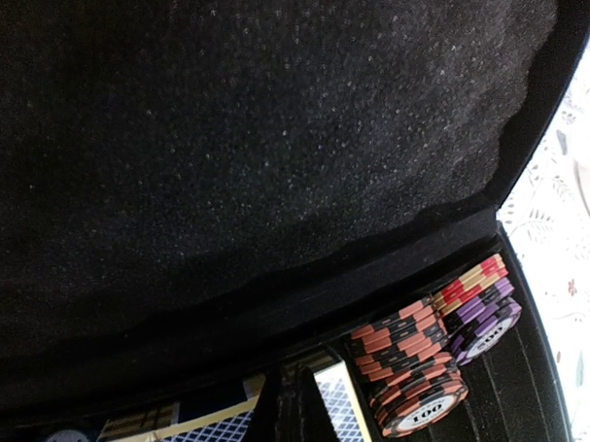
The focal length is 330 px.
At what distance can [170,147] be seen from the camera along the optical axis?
61 millimetres

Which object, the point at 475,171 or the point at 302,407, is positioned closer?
the point at 302,407

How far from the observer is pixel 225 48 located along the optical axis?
50 mm

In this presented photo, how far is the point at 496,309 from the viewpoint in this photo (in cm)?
11.8

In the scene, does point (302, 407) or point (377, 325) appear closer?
point (302, 407)

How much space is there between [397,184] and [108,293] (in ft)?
0.321

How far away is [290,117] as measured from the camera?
6.9 centimetres

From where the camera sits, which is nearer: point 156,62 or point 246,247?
point 156,62

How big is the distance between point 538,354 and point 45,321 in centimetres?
20.7

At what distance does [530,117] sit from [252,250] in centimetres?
11.5

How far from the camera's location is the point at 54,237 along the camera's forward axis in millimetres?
62

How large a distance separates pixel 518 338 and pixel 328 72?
156mm

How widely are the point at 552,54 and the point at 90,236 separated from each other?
0.499 ft

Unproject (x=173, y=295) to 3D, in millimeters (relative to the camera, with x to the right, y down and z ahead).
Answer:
(-38, 23, 97)

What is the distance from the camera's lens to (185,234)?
0.081 m

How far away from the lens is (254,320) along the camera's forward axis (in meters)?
0.106

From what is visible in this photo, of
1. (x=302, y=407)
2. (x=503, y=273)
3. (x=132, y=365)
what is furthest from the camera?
(x=503, y=273)

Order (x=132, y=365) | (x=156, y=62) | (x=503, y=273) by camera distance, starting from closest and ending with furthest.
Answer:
(x=156, y=62)
(x=132, y=365)
(x=503, y=273)

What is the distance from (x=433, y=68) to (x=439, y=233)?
7.1cm

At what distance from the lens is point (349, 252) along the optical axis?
0.118 metres

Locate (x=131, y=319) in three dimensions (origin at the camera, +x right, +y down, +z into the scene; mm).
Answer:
(-53, 32, 96)

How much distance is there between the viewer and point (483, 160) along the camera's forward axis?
4.77 inches

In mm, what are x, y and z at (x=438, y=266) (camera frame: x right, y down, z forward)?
(59, 19, 128)
